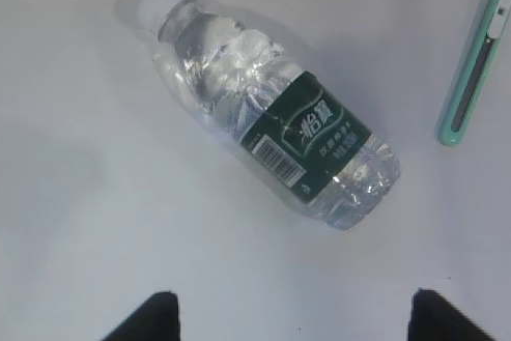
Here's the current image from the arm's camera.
- What is the longest measurement of the bottle?
- around 7.1 inches
- Wider than 4 inches? I mean the bottle.
- no
- please estimate depth for the bottle
- around 11.3 inches
